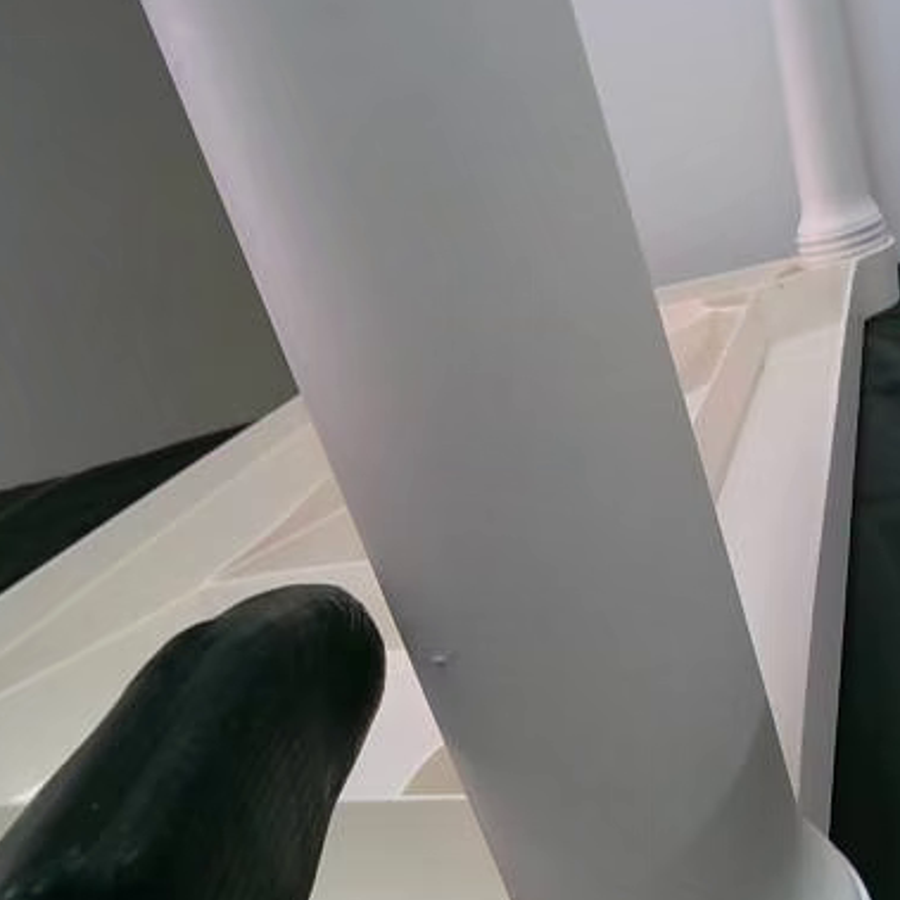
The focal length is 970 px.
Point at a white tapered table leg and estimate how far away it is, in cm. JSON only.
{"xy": [402, 138], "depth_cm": 8.0}
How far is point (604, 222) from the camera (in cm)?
8.8
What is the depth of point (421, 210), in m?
0.08
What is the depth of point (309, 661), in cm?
8.3
